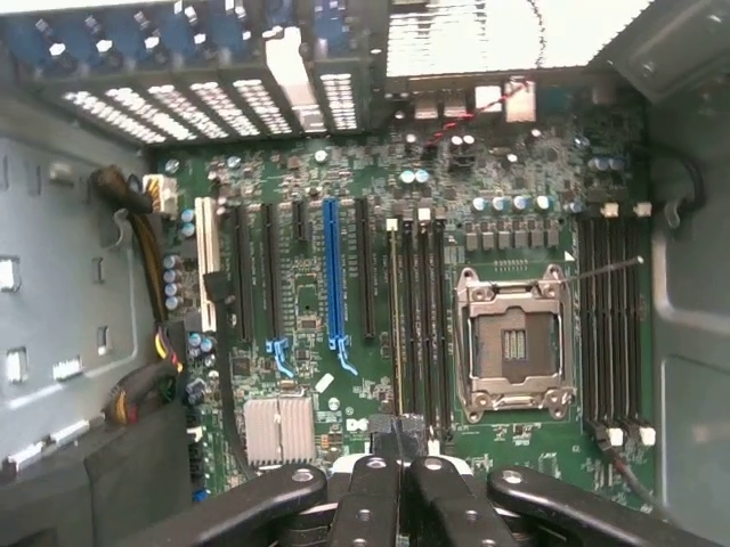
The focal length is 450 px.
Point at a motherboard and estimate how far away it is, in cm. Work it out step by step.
Location: (408, 268)
Edge pixels: (166, 304), (649, 297)
Apparent size = sqrt((649 - 166)^2 + (304 - 297)^2) = 483 px
Actual size ≈ 31.8 cm
Distance = focal length * actual size / apparent size = 450 * 31.8 / 483 = 29.6 cm
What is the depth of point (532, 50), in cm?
23.2
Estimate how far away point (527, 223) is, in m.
0.294
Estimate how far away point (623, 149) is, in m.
0.291
